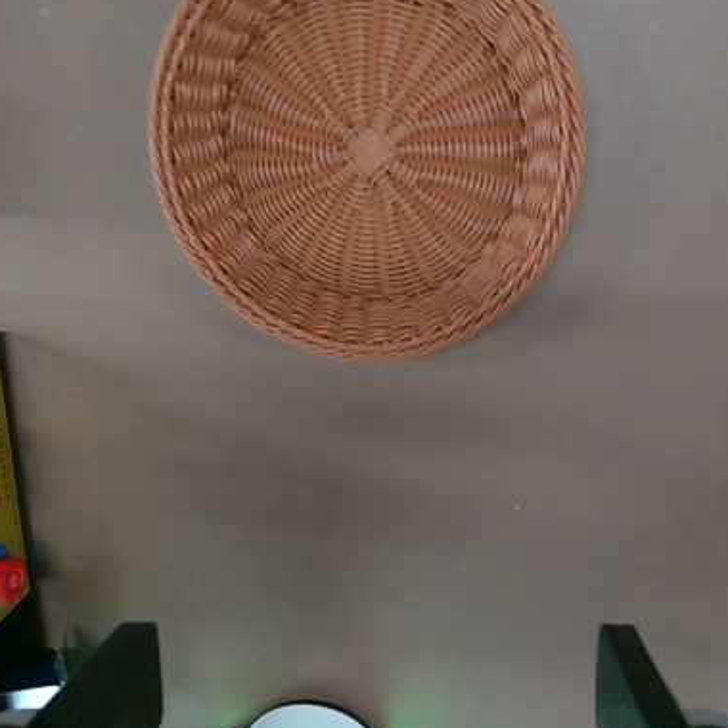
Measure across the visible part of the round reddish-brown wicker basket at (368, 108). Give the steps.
Physical size ~ 29.1 cm
Edge pixels: (152, 142), (583, 142)
Size in pixels = 583 - 152 = 431 px
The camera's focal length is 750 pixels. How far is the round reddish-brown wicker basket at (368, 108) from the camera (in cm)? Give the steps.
Distance from the camera = focal length * physical size / size in pixels = 750 * 29.1 / 431 = 50.6 cm
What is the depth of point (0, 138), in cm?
56.9
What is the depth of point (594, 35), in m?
0.51
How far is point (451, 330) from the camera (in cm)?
53.4
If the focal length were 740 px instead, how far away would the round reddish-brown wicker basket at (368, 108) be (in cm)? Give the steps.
Distance from the camera = focal length * physical size / size in pixels = 740 * 29.1 / 431 = 50.0 cm
